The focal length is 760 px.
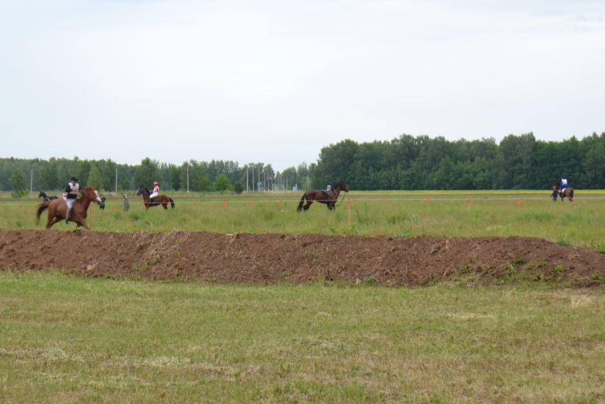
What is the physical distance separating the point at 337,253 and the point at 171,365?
836 cm

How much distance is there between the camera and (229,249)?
55.0ft

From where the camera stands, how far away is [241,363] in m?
8.02

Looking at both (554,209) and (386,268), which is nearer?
(386,268)

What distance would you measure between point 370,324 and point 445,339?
4.62 ft

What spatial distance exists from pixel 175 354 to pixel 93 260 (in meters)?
9.51

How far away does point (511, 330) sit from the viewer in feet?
32.3

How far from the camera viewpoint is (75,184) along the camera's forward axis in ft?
80.7

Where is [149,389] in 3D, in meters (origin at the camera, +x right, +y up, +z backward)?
(-1.40, -1.71, -6.88)

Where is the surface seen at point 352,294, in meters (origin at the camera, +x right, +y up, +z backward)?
(0.88, -1.63, -13.51)

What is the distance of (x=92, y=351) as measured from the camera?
852cm

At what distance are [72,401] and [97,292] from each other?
7876mm

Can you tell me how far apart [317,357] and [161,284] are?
769 centimetres

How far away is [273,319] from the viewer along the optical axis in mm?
10920

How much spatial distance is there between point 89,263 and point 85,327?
721 cm

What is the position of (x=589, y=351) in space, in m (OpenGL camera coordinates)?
(3.14, -1.64, -8.57)

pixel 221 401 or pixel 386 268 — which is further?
pixel 386 268

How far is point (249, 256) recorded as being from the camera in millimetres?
16324

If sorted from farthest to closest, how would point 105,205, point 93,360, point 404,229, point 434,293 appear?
point 105,205 → point 404,229 → point 434,293 → point 93,360

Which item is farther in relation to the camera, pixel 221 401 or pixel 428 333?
pixel 428 333

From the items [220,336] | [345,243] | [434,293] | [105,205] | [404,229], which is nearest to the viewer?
[220,336]

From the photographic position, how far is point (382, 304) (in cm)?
1224

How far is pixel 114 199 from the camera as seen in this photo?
7745cm
